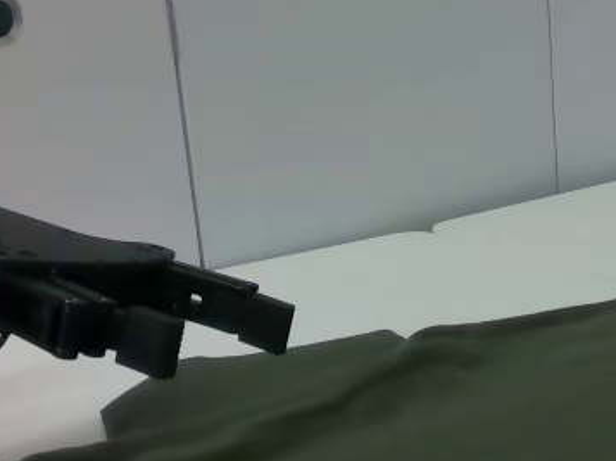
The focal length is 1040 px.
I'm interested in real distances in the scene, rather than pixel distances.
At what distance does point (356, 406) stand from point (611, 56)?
2.111 ft

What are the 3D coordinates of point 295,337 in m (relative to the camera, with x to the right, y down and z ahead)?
(-0.008, 0.070, 0.686)

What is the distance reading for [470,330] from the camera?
0.629 m

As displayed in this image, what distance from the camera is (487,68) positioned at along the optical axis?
3.239 feet

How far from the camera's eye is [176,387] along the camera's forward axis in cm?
60.4

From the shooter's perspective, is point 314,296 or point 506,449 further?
point 314,296

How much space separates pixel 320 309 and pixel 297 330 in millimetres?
45

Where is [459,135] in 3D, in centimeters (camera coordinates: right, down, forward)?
(14.5, -9.1, 98.7)

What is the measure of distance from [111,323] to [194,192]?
1.568 ft

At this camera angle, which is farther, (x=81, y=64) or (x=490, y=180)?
(x=490, y=180)

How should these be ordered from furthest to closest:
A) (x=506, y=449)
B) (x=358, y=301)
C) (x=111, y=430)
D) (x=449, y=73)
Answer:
(x=449, y=73)
(x=358, y=301)
(x=111, y=430)
(x=506, y=449)

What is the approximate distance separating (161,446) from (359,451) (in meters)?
0.100

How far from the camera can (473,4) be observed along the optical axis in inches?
38.10

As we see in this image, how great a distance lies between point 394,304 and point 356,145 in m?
0.242

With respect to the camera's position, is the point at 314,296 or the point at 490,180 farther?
the point at 490,180

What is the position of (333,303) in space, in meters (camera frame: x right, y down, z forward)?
(0.019, 0.053, 0.759)

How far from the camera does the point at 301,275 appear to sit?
84.2 cm

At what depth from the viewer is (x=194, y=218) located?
0.888m

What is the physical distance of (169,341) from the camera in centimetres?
40.8

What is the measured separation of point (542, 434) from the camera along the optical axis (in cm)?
48.6

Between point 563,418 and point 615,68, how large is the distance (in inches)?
25.21

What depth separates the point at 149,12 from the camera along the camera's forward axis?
2.764ft

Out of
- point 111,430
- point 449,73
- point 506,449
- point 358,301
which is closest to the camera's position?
point 506,449
